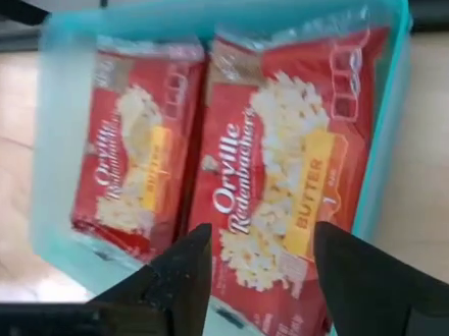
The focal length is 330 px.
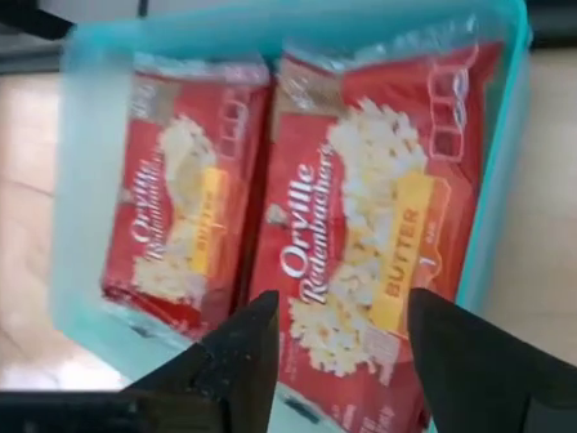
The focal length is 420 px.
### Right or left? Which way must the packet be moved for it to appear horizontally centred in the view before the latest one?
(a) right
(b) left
(a)

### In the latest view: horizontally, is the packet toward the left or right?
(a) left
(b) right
(a)

